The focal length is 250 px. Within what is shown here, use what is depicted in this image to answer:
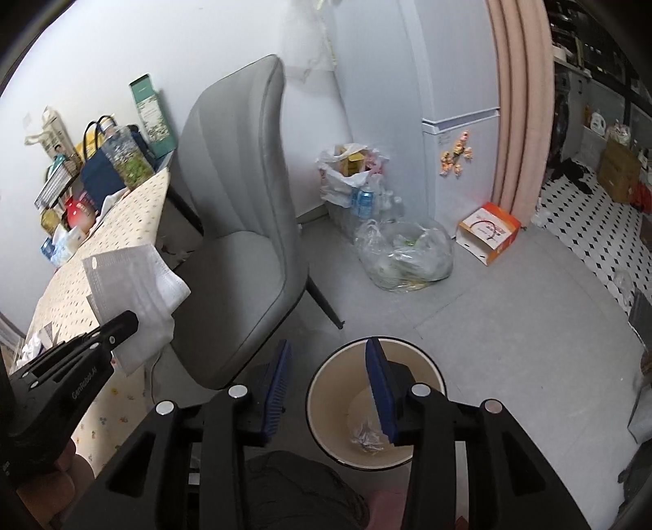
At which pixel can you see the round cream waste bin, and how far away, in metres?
(432, 376), 0.387 metres

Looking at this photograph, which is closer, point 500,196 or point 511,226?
point 511,226

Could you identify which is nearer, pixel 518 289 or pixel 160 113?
pixel 160 113

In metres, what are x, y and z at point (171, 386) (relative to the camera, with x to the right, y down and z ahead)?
(-0.692, 0.480, 0.893)

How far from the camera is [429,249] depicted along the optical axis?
2.562 ft

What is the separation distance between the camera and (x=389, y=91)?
649 millimetres

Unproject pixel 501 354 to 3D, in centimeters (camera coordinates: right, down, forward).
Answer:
(61.7, 26.4, 69.3)

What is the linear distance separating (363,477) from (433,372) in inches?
19.91

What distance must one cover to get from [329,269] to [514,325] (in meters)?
0.831

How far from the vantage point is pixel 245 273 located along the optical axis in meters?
0.612

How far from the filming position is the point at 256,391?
0.081 m

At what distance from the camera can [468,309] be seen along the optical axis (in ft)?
2.742

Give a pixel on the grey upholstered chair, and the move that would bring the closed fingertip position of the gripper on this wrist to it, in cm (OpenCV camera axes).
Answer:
(245, 228), offset (-24.8, -19.2, 60.1)

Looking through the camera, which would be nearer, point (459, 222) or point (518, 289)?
point (518, 289)

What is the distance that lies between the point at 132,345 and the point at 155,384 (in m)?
1.098

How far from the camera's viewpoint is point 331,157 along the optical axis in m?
1.004

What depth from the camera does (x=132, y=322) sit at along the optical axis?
15.1cm

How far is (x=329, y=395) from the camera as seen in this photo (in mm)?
491

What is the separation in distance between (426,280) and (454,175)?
41.1cm
